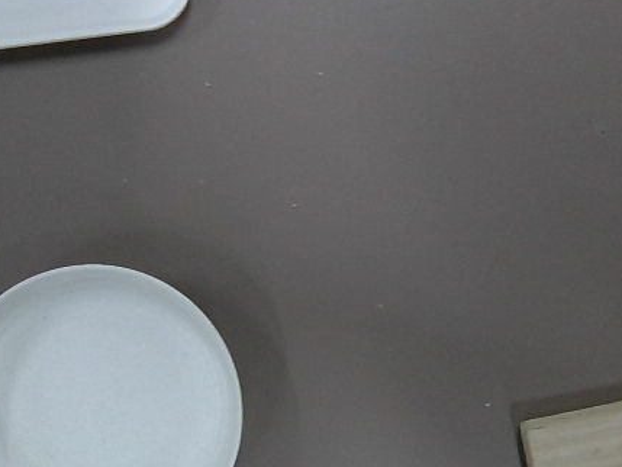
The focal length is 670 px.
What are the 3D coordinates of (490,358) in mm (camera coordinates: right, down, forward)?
(126, 88, 475)

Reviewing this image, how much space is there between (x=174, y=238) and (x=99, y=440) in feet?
0.489

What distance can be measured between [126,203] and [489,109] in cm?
26.3

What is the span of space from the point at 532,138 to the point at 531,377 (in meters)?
0.168

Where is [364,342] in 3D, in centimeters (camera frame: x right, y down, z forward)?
(3.8, 7.7, 47.4)

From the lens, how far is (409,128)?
47.0 centimetres

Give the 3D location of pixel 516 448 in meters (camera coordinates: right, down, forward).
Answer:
(0.144, 0.151, 0.476)

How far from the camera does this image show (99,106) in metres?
0.468

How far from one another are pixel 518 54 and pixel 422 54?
67 mm

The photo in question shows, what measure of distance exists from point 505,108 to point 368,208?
11.9 centimetres

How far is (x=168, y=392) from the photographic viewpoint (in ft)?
1.540

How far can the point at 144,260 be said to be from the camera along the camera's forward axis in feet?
1.546

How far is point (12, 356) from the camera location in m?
0.466

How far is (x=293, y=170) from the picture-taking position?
1.542 feet

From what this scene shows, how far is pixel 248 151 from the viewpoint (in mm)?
470

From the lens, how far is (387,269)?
0.473 metres

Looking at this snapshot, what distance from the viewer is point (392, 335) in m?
0.474

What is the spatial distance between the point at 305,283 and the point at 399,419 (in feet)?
0.381
